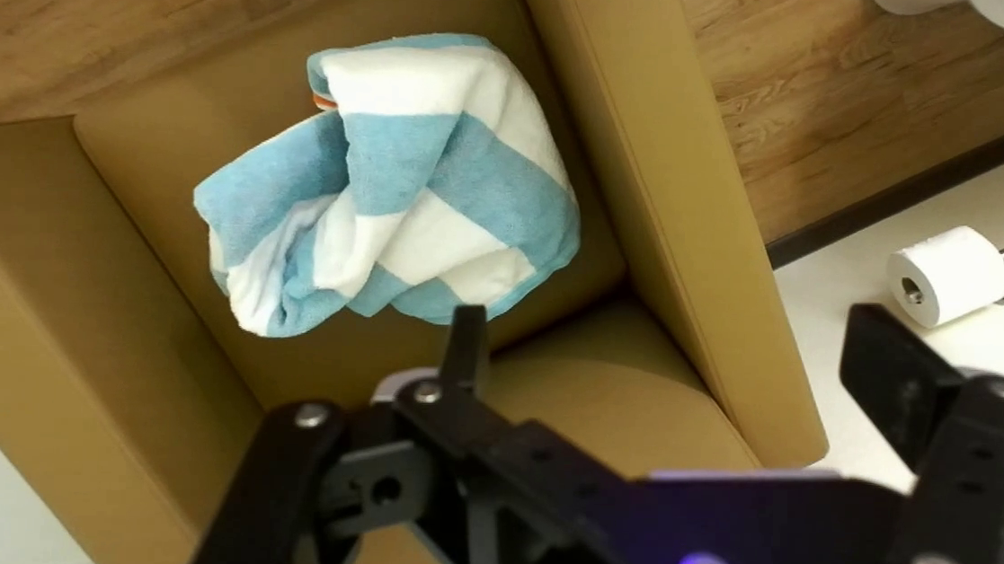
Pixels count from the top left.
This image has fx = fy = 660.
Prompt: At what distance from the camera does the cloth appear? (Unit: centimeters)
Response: I'd estimate 66.0 cm.

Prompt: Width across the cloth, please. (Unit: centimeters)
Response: 38.9 cm or so.

